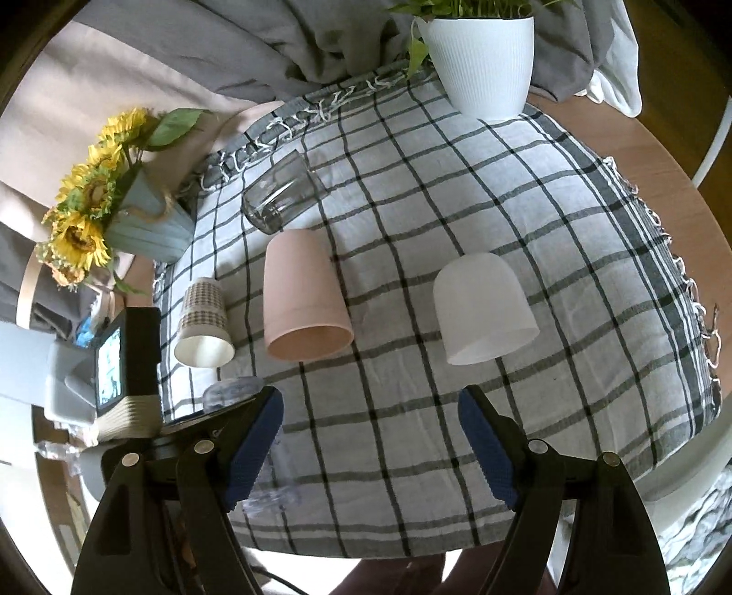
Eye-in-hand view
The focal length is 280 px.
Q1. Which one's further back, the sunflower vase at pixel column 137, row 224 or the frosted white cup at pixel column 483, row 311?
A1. the sunflower vase

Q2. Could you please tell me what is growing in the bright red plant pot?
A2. The pot is white; it holds a green leafy plant.

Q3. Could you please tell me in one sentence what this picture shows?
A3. A gripper with two dark fingers is held over a round table with a checked cloth, where several cups lie on their sides near potted plants and flowers.

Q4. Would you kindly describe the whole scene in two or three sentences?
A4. A wooden table is covered with a black and white checked cloth that has a fringed edge, and cups of different colours and materials lie on it. Sunflowers in a bluish-grey container and a green plant in a white pot stand towards the far side, with grey fabric behind them. Two dark gripper fingers reach in from the bottom of the view.

